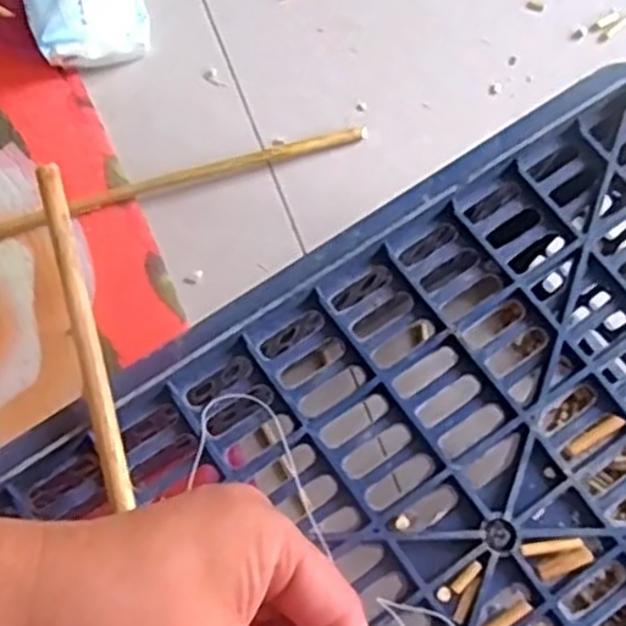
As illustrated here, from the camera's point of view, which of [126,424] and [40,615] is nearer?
[40,615]

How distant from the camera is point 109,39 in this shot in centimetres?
72.9

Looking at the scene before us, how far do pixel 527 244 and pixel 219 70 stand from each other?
42.7cm

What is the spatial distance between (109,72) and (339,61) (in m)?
0.22

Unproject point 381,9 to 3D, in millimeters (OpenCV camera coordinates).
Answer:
(66, -298, 797)

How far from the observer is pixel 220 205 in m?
0.71

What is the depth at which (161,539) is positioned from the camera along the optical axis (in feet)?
0.72

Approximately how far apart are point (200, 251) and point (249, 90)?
0.17m

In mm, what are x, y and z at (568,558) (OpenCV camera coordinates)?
(118, 114, 379)

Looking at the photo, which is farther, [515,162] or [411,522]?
[515,162]

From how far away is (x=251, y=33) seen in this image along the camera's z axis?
0.78m

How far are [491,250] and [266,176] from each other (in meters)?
0.34

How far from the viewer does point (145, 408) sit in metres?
0.39

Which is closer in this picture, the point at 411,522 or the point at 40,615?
the point at 40,615

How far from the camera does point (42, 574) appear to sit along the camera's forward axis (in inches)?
8.11

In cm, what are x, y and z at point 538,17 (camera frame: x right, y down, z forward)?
(22.2, -29.1, 81.4)

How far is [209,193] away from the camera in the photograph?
71.8cm

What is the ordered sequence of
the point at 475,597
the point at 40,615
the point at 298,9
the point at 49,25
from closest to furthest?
the point at 40,615
the point at 475,597
the point at 49,25
the point at 298,9

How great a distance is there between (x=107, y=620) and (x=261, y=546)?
0.164 ft

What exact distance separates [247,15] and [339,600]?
0.67m

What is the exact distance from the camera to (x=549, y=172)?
45.4 cm

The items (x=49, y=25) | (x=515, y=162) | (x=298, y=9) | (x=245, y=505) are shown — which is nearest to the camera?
(x=245, y=505)

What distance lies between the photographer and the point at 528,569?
14.71 inches
